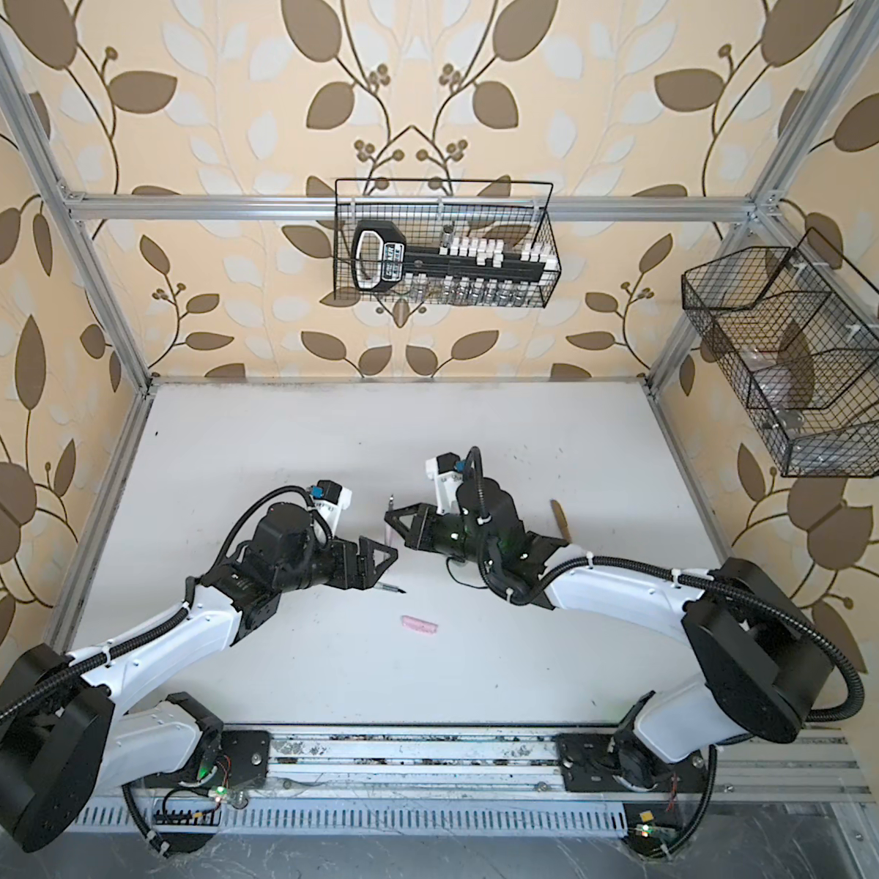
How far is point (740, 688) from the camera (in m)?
0.45
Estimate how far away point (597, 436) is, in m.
1.12
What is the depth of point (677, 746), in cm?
59.7
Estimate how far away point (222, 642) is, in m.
0.58
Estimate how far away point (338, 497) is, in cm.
76.5
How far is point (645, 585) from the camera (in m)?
0.53
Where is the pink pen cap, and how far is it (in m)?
(413, 622), 0.876 m
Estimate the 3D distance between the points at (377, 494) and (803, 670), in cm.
54.0
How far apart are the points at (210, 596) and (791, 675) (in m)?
0.55
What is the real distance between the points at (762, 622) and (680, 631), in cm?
8.4
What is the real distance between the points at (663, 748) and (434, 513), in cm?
37.9
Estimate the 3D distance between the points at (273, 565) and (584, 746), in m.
0.52
